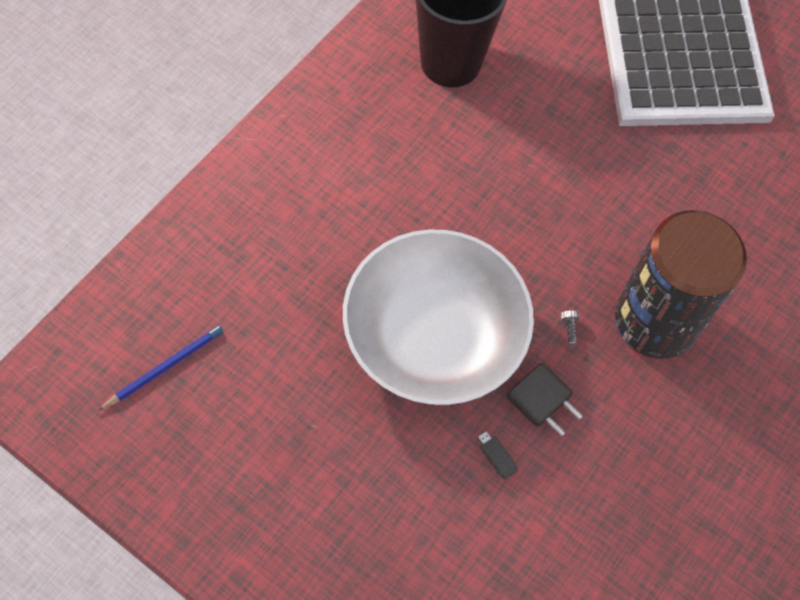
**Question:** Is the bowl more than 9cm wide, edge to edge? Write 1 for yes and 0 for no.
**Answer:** 1

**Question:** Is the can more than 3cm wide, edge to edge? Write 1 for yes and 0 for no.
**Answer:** 1

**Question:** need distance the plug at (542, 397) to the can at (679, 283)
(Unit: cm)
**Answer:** About 13.9cm apart.

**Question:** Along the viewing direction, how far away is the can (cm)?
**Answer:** Its depth is about 77.0cm.

